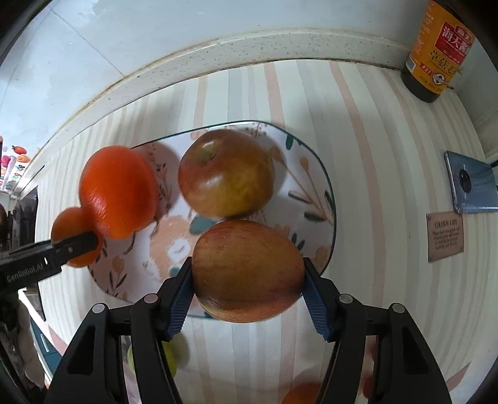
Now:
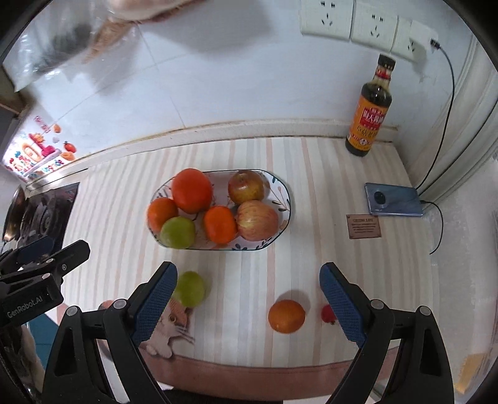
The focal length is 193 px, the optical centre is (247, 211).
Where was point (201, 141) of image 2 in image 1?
[153, 89]
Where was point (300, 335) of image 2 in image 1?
out of view
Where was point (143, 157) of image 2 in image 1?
[86, 136]
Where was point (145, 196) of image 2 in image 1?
hidden
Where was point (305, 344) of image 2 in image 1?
out of view
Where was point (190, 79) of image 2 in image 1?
[103, 0]
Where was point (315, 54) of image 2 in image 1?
out of view
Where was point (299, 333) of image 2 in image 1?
out of view
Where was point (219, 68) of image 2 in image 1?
out of view
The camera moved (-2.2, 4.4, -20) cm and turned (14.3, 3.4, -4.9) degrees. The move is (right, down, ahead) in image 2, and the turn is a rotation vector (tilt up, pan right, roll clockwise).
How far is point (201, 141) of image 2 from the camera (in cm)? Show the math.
In image 1: (153, 89)
Lens distortion: too large to triangulate
Estimated depth ≈ 44.1 cm
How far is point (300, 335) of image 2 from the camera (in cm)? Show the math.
In image 1: out of view, so can't triangulate
Estimated depth ≈ 25.6 cm
